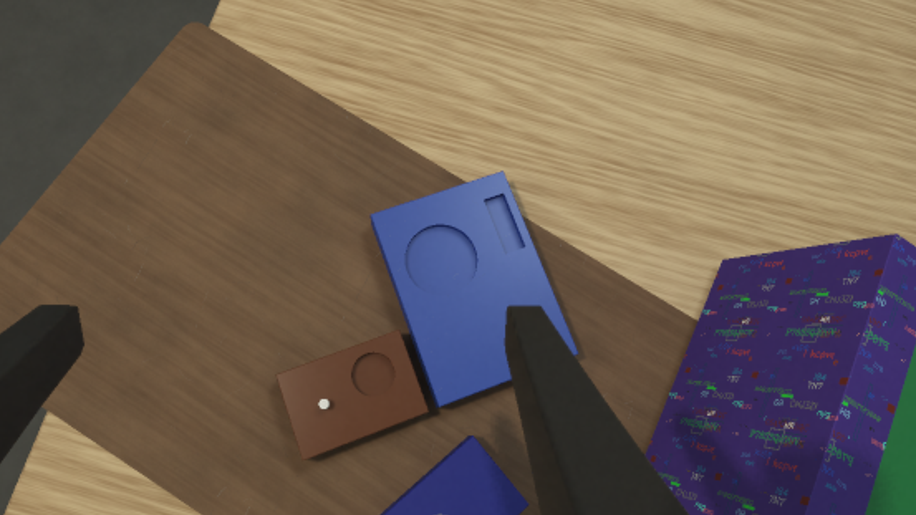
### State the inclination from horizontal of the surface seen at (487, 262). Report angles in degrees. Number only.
0

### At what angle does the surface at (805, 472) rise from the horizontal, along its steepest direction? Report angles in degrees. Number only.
75

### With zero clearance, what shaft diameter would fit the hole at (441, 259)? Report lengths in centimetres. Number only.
4

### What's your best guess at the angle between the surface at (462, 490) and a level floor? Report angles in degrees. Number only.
0

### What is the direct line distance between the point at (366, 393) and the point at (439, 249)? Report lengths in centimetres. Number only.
10

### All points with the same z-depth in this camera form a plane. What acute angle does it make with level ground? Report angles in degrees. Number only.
14

